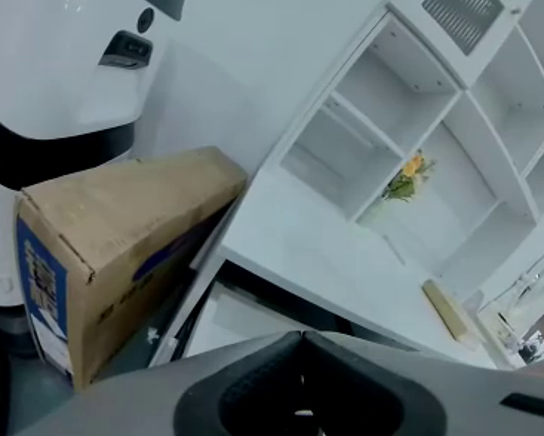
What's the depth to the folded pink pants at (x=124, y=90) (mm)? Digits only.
folded pink pants not visible
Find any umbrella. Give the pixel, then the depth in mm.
not in frame
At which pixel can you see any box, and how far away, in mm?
(x=114, y=252), 251 millimeters
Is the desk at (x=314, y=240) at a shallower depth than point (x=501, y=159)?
yes
